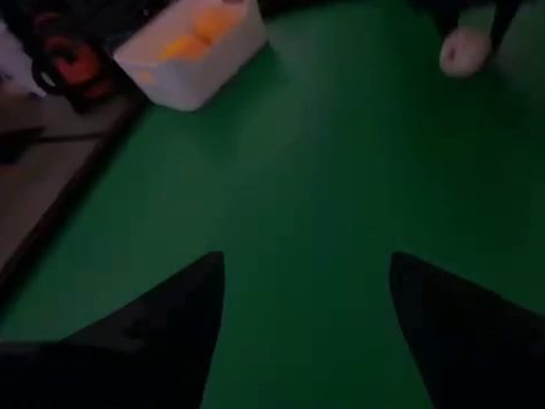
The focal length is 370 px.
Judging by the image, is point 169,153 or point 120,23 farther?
point 120,23

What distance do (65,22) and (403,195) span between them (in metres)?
2.975

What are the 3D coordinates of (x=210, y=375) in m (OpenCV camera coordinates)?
(-0.045, 0.125, 0.268)

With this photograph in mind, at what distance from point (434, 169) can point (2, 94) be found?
445.3 cm

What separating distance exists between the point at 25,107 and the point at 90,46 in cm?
133.5

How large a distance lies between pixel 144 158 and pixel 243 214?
8.01 inches

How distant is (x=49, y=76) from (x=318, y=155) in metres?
3.054

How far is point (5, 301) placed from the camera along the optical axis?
40.8 cm

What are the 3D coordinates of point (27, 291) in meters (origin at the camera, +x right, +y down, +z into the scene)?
(-0.271, 0.096, 0.408)

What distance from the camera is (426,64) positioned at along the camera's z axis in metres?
0.394

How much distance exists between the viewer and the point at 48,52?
8.427ft

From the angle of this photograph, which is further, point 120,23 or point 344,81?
point 120,23

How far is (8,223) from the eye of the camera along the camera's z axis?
6.928 feet

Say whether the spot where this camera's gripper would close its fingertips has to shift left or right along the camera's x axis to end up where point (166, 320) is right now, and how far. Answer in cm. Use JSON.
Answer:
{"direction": "left", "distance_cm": 3.1}

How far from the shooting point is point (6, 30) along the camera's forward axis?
2.953m

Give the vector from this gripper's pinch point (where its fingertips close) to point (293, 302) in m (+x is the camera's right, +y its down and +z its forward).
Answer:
(0.004, 0.055, 0.171)

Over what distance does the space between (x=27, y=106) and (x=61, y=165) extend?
1.379 meters

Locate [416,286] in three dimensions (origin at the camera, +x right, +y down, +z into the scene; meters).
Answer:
(0.035, 0.020, 0.089)

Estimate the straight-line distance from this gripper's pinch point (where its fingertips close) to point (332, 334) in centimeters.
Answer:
16.3

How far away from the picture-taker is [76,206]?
0.478 meters

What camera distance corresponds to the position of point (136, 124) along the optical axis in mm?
554

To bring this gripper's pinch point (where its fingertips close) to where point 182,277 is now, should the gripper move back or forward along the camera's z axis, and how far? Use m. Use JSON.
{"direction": "back", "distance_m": 0.022}

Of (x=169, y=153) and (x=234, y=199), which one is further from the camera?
(x=169, y=153)

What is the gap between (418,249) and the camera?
10.54 inches

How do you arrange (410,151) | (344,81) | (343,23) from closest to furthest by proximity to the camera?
(410,151) → (344,81) → (343,23)

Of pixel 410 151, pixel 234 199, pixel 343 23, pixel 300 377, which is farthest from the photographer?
pixel 343 23

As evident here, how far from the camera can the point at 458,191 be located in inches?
11.22
